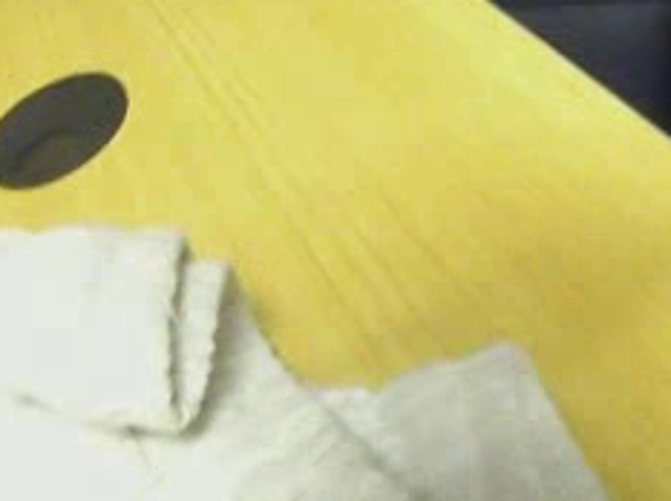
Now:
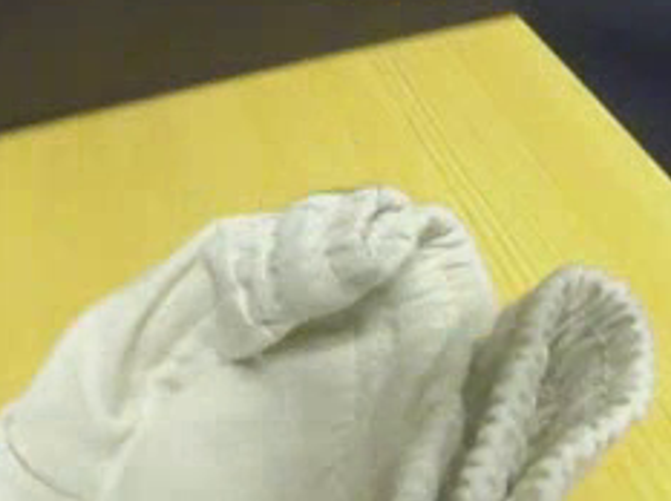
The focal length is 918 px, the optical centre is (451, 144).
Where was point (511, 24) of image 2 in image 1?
out of view
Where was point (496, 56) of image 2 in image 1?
out of view
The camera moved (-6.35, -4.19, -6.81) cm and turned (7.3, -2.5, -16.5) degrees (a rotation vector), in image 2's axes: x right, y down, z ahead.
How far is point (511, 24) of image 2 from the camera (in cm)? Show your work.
Match in image 1: out of view, so can't triangulate
Estimated depth ≈ 48.7 cm
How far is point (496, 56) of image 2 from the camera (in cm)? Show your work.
Match in image 1: out of view, so can't triangulate
Estimated depth ≈ 47.1 cm
